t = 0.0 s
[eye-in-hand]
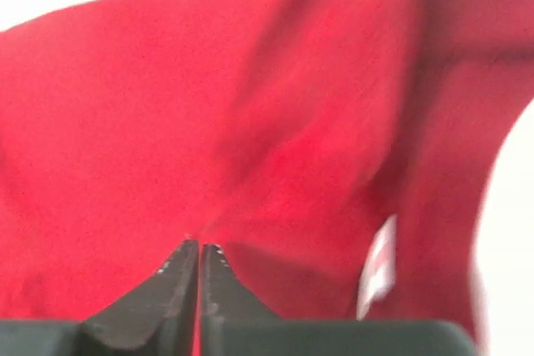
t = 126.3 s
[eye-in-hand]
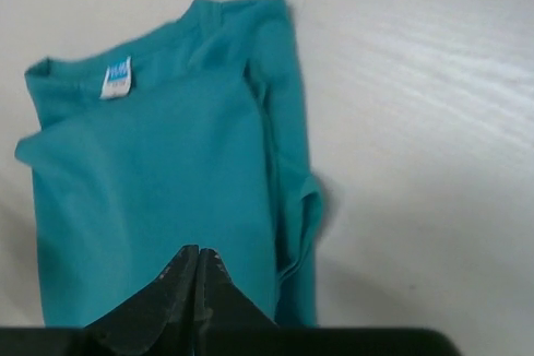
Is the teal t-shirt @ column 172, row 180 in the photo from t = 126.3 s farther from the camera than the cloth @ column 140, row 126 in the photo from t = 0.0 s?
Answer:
Yes
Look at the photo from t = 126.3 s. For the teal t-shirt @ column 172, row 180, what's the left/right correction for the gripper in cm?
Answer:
left: 2.1
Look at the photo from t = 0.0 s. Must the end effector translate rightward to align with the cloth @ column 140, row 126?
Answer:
No
